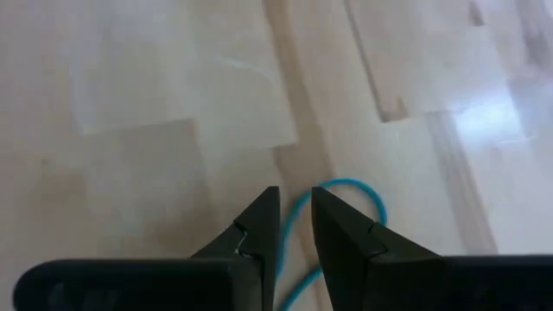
the table near 484,122 depth value:
6 inches.
the surface at 303,84 depth (from camera):
5 inches.
estimated depth of the surface at 57,225:
4 inches.
the surface at 403,193 distance to camera:
5 inches.
camera depth of the surface at 309,244:
5 inches.
the surface at 344,193 range from camera:
5 inches.
the surface at 173,211 distance from lens:
4 inches.
camera range to the surface at 118,178:
4 inches.
